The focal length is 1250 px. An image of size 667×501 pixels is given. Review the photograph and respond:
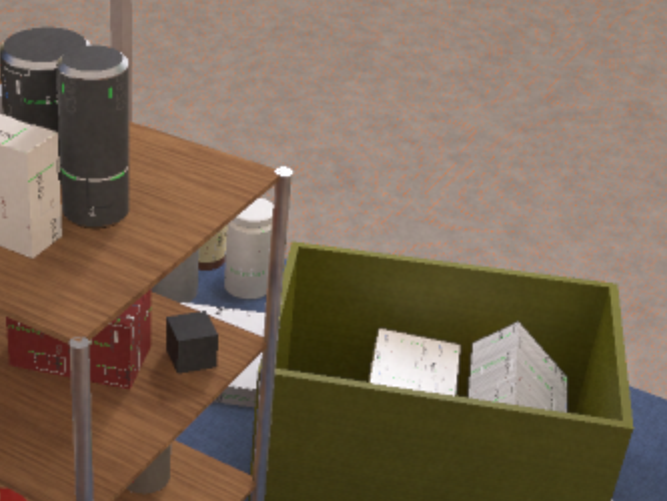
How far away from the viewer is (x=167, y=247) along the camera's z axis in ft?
3.114

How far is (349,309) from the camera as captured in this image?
1588mm

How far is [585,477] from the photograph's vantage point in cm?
136.2

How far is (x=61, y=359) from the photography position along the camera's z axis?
1.072 metres

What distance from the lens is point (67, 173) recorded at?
3.077 ft

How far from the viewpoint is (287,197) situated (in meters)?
1.067

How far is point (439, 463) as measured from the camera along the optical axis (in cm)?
137.6

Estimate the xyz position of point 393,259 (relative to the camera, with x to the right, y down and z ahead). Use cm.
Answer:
(7.0, 1.1, 154.1)

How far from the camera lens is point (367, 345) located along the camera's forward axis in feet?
5.299

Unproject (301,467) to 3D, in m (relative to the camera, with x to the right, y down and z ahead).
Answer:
(-0.035, 0.242, 1.404)
